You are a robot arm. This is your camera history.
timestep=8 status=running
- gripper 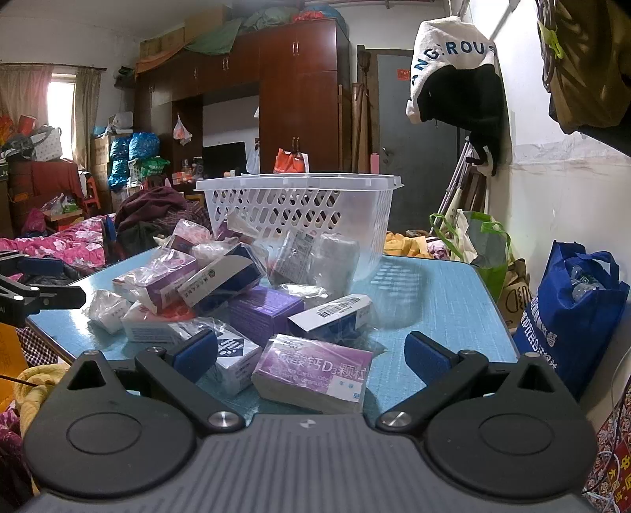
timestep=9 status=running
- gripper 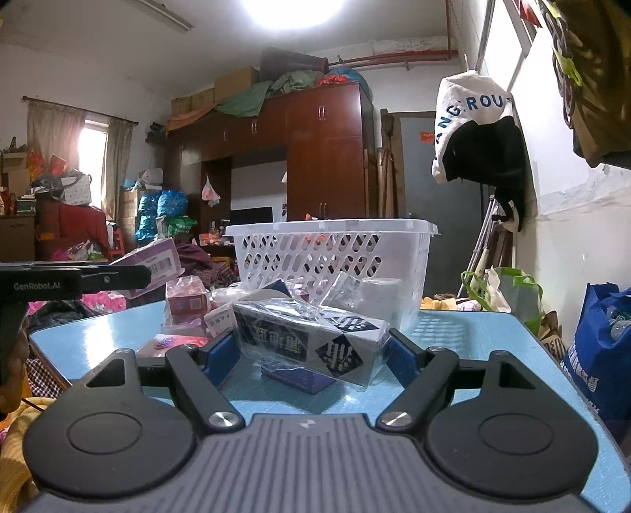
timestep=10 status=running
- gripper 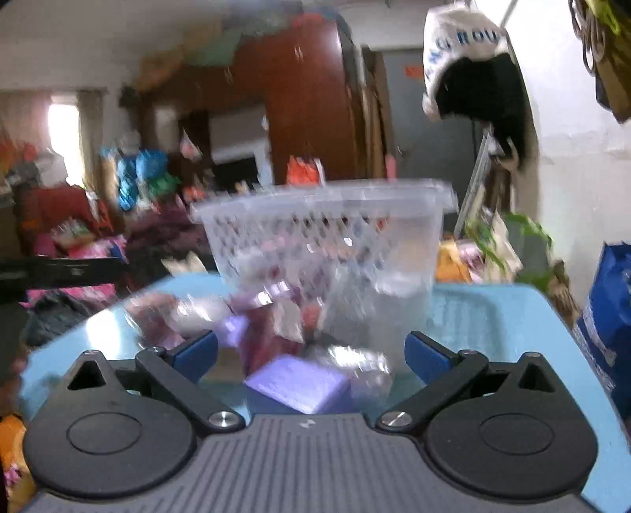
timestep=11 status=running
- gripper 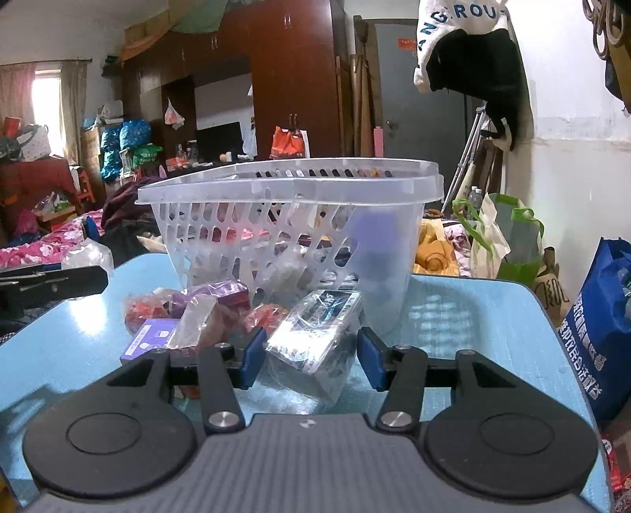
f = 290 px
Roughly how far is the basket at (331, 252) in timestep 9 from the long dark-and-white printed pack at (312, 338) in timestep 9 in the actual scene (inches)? 8.7 inches
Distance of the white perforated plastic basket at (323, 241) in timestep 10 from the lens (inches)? 10.1 inches
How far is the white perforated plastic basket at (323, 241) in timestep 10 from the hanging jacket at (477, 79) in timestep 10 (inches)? 49.3 inches
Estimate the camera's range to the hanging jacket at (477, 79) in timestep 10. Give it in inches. 37.2 inches
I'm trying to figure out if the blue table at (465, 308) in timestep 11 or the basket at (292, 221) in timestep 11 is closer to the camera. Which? the basket
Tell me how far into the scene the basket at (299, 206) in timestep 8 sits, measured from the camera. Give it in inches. 13.2 inches
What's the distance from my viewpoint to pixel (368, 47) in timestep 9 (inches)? 104.8 inches
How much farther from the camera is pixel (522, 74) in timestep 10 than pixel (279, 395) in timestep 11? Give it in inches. 25.5 inches
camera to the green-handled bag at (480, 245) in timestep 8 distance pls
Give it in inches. 30.8 inches
